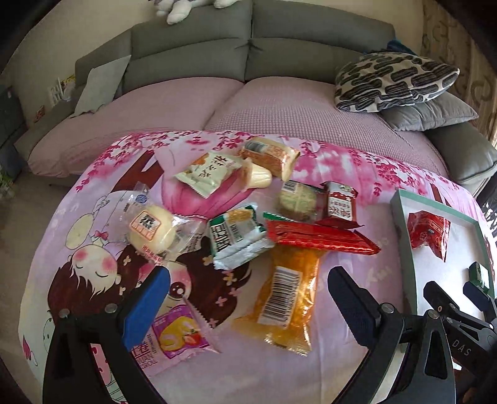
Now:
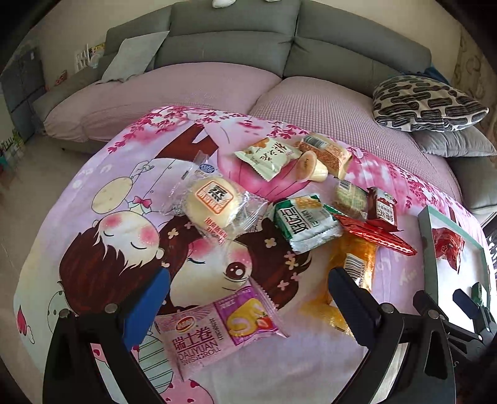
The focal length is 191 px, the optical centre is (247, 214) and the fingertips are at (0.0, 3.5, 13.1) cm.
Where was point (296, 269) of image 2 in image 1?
[235, 285]
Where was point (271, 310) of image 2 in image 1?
[205, 327]
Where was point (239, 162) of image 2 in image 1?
[180, 183]
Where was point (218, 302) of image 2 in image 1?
[154, 320]
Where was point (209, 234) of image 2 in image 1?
[149, 259]
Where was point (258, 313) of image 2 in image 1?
[186, 330]
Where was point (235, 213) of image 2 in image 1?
[165, 237]
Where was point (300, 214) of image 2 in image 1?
[229, 229]
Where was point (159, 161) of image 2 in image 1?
[114, 195]
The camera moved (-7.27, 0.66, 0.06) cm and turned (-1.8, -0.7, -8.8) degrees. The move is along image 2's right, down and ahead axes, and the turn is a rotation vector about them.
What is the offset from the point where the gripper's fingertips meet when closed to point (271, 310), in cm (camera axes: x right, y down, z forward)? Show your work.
Same point in image 1: (205, 327)
Lens distortion: too large to triangulate
Depth ≈ 14.8 cm
Right of the camera ≈ 2.1 cm
Down from the camera ≈ 8.3 cm
Offset = (right, down, depth) - fingertips = (2.1, 8.3, 14.8) - (0.0, 3.5, 13.1) = (2.1, 4.8, 1.7) cm
Between the fingers? no
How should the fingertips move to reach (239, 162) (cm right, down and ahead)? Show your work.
Same point in image 1: (180, 183)
Lens distortion: small
Corrected for the turn = (180, 183) rotated by (1.8, 0.7, 8.8) degrees = (188, 167)
Parallax in x = 188 - 239 = -51 px
Pixels from centre = 188 - 247 = -59 px
Depth = (focal length · move right - pixels from centre · move ahead) / parallax = (191 · (-7.27) - (-59) · 0.06) / (-51) = (-1388.57 - (-3.54)) / (-51) = -1385.03 / (-51) = 27.2 cm
Right of the camera ≈ -1.3 cm
Down from the camera ≈ -7.6 cm
Offset = (right, down, depth) - fingertips = (-1.3, -7.6, 27.2) - (0.0, 3.5, 13.1) = (-1.3, -11.1, 14.1) cm
Between the fingers? no
